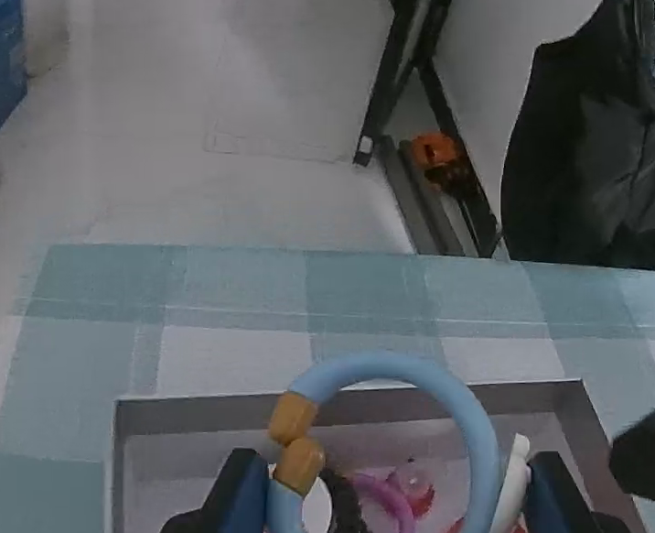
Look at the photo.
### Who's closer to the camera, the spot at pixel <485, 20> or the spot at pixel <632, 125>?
spot at pixel <632, 125>

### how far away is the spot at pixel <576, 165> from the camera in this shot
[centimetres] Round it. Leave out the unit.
45

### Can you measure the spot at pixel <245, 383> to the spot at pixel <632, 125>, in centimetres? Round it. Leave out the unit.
36

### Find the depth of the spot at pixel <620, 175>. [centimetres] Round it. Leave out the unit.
43

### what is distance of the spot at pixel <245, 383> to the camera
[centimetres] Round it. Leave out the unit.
26

